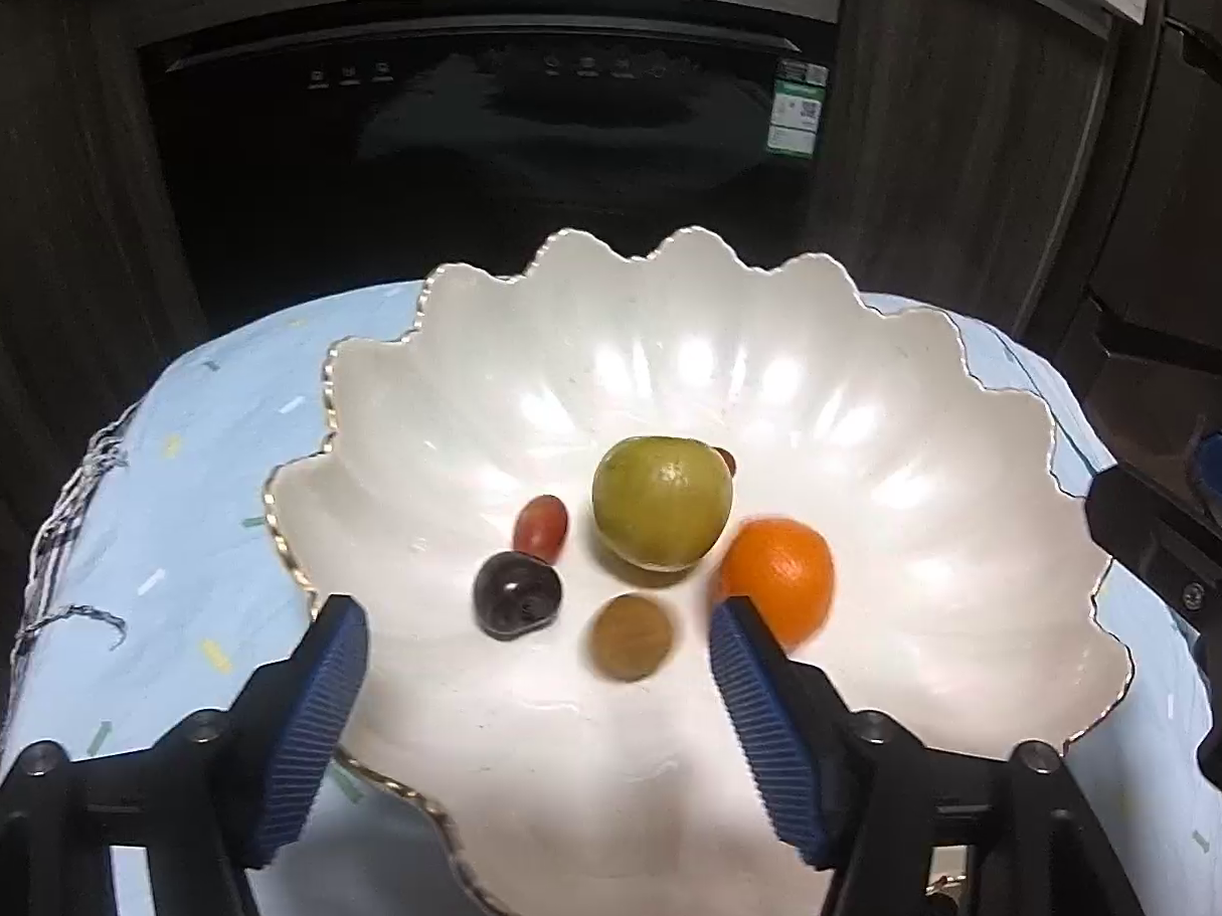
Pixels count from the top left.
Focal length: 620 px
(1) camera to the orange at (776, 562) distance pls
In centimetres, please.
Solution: Depth: 16.8 centimetres.
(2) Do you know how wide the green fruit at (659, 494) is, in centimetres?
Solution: Looks like 4.4 centimetres.
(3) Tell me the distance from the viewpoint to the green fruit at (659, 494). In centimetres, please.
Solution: That's 18.5 centimetres.
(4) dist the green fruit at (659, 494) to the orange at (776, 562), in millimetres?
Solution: Somewhere around 41 millimetres.
